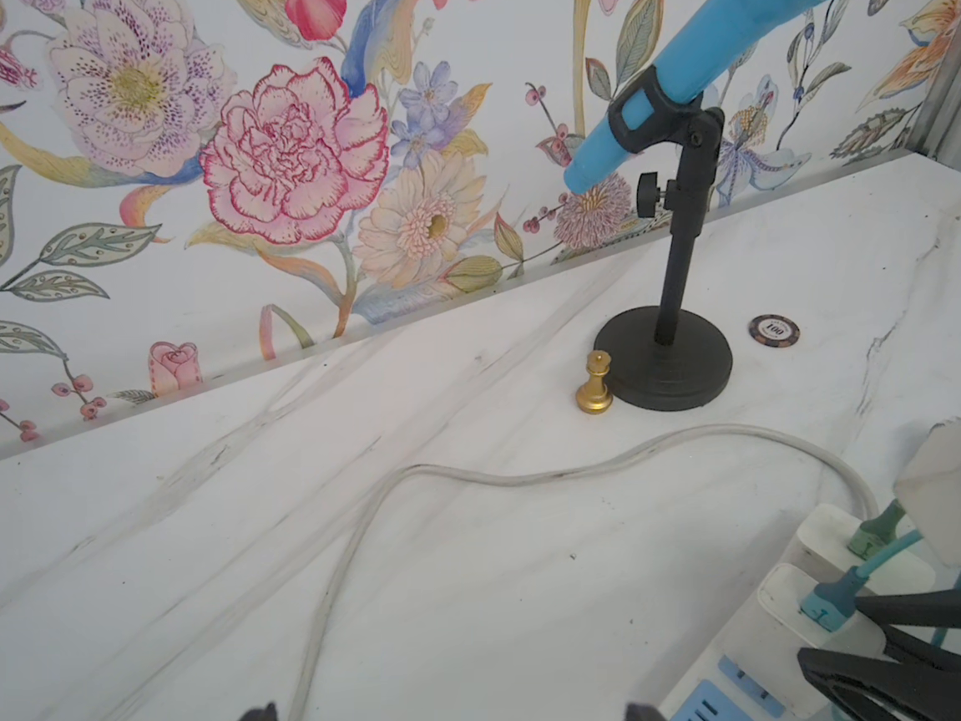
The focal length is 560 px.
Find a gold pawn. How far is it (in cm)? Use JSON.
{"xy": [591, 395], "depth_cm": 44.9}
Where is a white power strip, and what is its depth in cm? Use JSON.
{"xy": [741, 701], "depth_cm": 28.2}
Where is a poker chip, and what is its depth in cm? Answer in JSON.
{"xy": [775, 328], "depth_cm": 49.7}
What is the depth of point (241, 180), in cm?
45.5
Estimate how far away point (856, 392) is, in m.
0.44
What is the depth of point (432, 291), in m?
0.58
